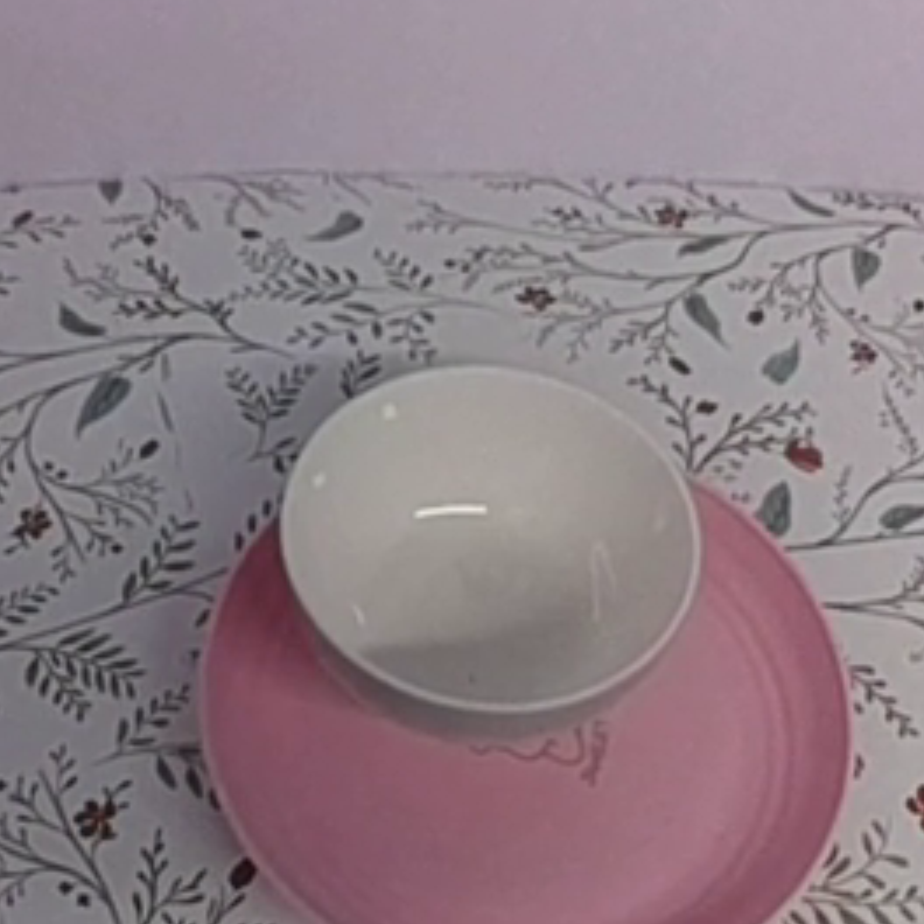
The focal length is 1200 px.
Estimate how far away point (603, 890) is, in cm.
34.1
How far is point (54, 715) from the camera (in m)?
0.353
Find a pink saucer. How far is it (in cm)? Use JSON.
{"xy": [600, 859], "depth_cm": 34.7}
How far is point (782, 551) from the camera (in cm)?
38.9
